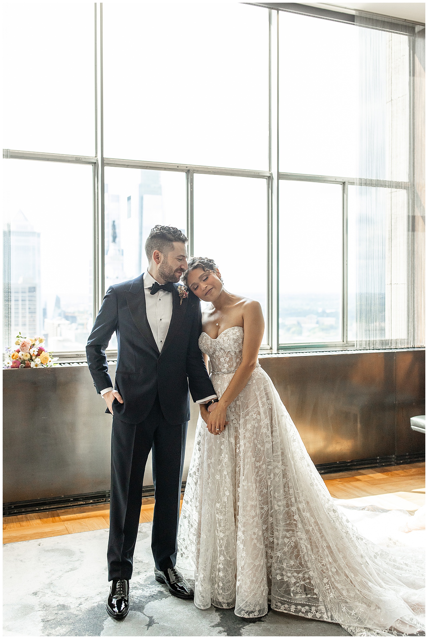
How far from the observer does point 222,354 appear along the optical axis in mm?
2555

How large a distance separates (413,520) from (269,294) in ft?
7.65

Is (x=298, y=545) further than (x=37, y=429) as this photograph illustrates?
No

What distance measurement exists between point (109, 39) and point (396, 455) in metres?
4.45

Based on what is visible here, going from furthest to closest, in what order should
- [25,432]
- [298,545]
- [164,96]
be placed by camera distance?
[164,96], [25,432], [298,545]

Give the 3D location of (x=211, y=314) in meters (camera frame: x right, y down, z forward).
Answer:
(-0.01, -0.02, 2.68)

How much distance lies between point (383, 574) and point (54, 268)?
10.4 ft

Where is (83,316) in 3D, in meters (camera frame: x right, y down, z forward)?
(-1.06, -0.02, 4.25)

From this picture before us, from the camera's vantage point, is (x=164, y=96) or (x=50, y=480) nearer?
(x=50, y=480)

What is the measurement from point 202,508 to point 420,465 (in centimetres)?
310

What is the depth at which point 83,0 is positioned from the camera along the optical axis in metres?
4.16

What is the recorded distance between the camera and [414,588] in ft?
7.92

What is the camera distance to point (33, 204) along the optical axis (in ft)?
13.5

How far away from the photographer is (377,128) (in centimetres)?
511

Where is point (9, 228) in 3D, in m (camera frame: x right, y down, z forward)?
(-1.52, -0.67, 3.88)

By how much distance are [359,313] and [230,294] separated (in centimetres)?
272

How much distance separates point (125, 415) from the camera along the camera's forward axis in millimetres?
2434

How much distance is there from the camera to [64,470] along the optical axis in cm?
381

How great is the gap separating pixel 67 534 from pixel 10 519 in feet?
1.78

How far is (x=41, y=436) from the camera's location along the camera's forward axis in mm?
3748

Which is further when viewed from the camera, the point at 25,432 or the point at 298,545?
the point at 25,432

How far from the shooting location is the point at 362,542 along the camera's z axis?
2.50 m

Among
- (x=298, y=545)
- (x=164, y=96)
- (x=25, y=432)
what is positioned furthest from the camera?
(x=164, y=96)
